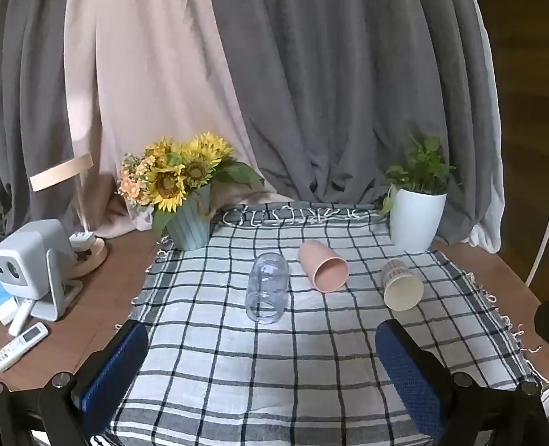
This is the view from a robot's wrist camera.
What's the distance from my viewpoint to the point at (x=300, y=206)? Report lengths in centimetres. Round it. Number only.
77
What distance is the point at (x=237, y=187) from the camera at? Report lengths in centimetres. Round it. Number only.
76
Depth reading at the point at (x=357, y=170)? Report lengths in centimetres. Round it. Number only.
68
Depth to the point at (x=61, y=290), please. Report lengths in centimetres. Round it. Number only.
43
